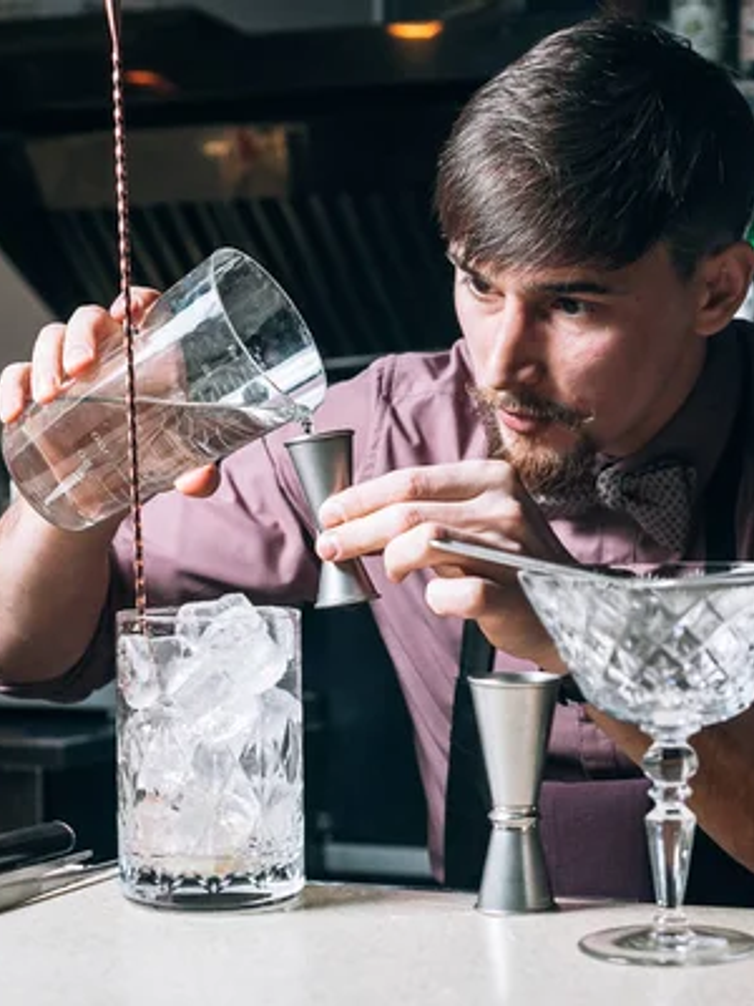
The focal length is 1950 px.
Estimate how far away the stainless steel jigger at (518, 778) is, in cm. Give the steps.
Edge pixels: (515, 672), (515, 915)
Actual size: about 14.9 cm
Size in the image = 915 - 672 = 243 px
Depth = focal length * actual size / size in the image = 1950 * 14.9 / 243 = 119.6 cm
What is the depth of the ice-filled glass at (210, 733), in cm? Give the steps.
Edge pixels: (214, 599), (214, 909)
Actual size: about 19.4 cm
Size in the image = 909 - 599 = 310 px
Depth = focal length * actual size / size in the image = 1950 * 19.4 / 310 = 122.0 cm
